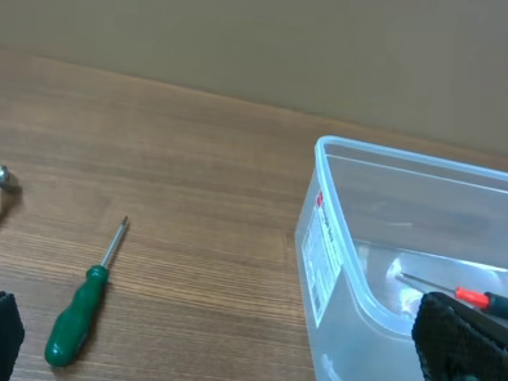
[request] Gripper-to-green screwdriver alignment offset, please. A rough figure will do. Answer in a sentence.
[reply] Translate 9 centimetres left and 12 centimetres down.
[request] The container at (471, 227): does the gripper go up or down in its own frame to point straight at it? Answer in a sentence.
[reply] Shift down.
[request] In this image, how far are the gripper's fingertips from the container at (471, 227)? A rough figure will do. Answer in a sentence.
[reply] It measures 36 centimetres.
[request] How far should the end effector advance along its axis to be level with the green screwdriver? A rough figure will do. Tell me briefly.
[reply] About 11 centimetres along the axis.
